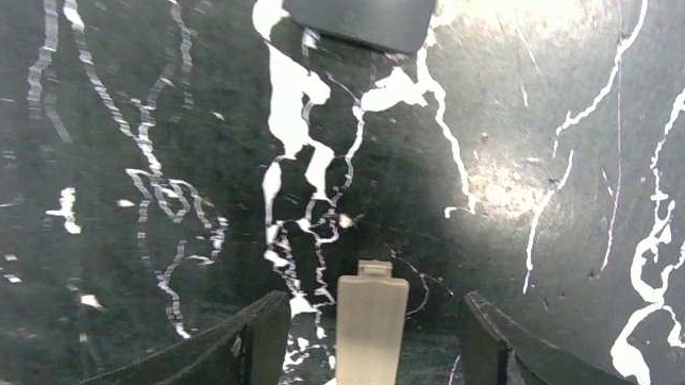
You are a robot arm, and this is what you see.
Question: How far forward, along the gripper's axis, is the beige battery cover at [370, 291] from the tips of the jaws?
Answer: ~0.010 metres

